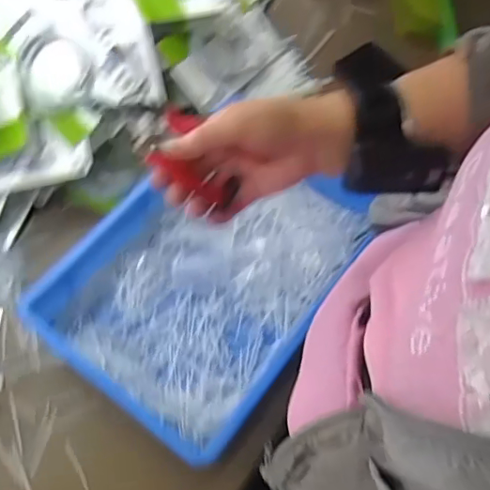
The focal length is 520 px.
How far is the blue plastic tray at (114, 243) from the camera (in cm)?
57.7
